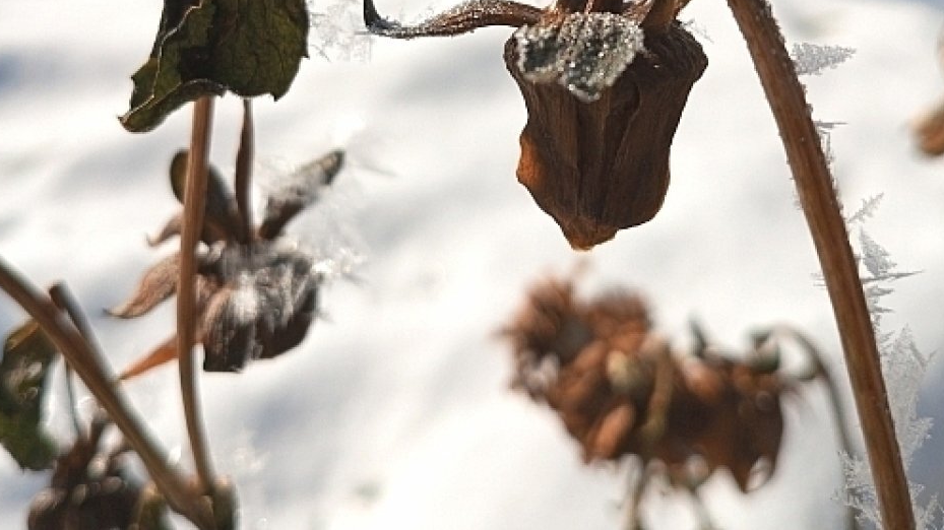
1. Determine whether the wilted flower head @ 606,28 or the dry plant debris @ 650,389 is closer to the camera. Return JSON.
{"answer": "wilted flower head"}
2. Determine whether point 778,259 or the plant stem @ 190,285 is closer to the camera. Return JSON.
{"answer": "plant stem @ 190,285"}
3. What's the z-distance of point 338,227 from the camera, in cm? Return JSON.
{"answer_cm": 25.9}
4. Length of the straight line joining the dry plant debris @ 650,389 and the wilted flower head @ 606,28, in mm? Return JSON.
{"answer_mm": 137}
